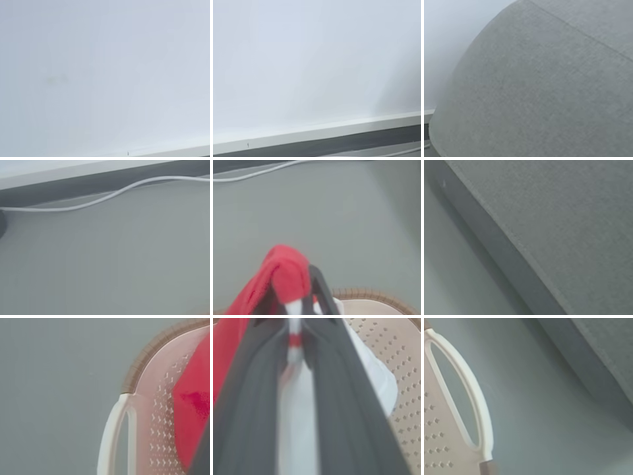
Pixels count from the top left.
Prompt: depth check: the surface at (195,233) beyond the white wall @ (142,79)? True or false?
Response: true

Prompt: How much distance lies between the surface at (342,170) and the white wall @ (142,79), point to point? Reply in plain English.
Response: About 14.8 inches.

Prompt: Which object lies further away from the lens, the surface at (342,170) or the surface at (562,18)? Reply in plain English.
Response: The surface at (342,170) is more distant.

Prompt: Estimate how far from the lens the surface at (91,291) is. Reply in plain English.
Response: It's roughly 18.1 inches from the lens.

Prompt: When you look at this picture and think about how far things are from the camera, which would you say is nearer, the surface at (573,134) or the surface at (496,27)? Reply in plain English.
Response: Going with the surface at (573,134).

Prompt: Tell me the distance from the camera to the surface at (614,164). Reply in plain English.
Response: 12.0 inches.

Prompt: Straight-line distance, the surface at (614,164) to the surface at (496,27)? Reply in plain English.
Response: That's roughly 9.0 inches.

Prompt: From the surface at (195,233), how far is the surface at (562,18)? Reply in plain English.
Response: It comes to 21.9 inches.

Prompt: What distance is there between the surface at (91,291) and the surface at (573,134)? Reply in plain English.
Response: About 25.1 inches.

